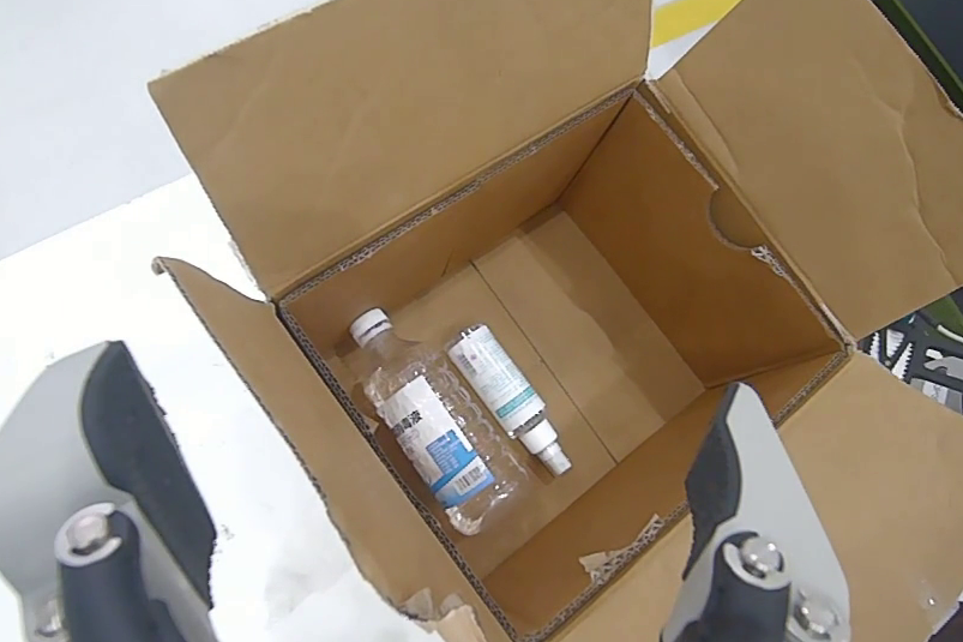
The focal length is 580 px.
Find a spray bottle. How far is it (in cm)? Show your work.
Pixel: (505, 396)
Endpoints: (462, 333), (566, 472)
Apparent span = sqrt((566 - 462)^2 + (472 - 333)^2) = 174 px
Real span: about 14.0 cm
Distance = focal length * real span / apparent span = 580 * 14.0 / 174 = 46.7 cm
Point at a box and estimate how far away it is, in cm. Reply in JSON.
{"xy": [409, 83], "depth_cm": 29.3}
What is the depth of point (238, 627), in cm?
41.5
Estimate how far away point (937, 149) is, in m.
0.320
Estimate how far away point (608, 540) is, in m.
0.356
